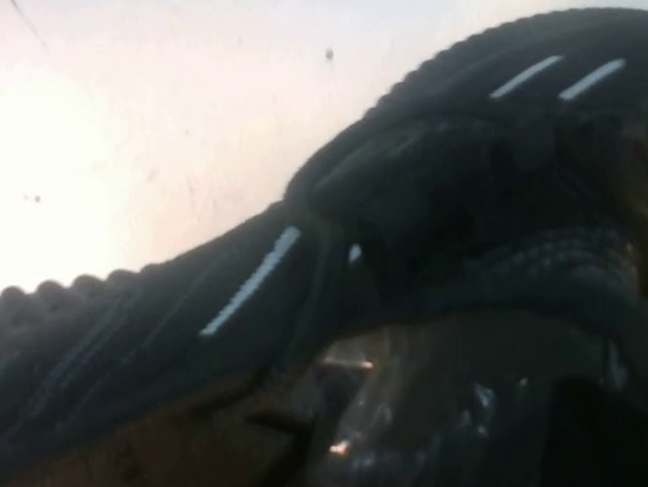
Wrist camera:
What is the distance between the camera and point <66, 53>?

around 0.316 metres

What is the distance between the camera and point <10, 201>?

around 0.310 metres

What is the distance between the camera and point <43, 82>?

around 0.313 metres

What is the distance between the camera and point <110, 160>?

around 0.325 metres

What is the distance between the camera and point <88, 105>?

around 0.320 metres

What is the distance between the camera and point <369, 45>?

around 0.370 metres

